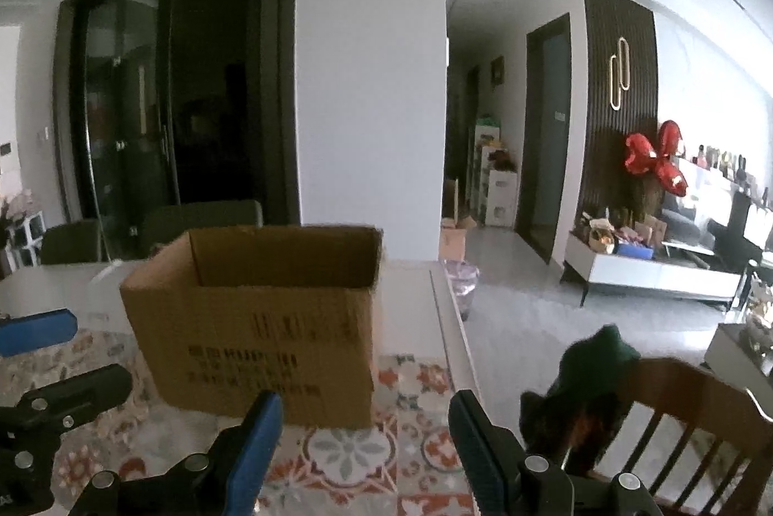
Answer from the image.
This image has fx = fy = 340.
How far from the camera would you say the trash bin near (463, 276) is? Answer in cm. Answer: Approximately 170.1 cm.
